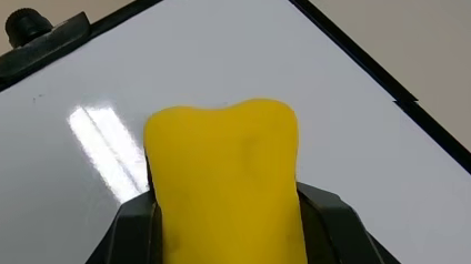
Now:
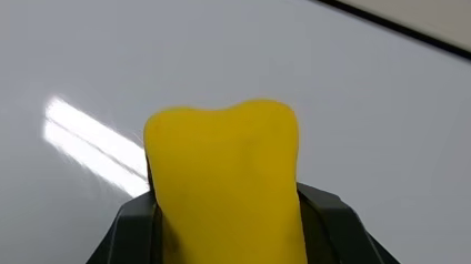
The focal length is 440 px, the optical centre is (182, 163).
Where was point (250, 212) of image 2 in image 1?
moved
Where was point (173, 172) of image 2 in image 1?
moved
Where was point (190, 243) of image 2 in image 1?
moved
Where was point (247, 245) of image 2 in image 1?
moved
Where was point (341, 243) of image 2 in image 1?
on the gripper
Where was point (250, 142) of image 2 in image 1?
moved
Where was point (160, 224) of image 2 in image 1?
on the gripper
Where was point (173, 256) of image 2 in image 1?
moved
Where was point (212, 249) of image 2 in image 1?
moved
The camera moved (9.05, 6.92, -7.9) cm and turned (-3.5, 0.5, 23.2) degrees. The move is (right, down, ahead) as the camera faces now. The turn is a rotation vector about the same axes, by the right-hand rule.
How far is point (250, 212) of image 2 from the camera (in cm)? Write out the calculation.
Same point in image 1: it moved, so can't triangulate
Depth ≈ 8.9 cm
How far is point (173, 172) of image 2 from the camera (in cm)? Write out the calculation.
Same point in image 1: it moved, so can't triangulate
Depth ≈ 9.3 cm
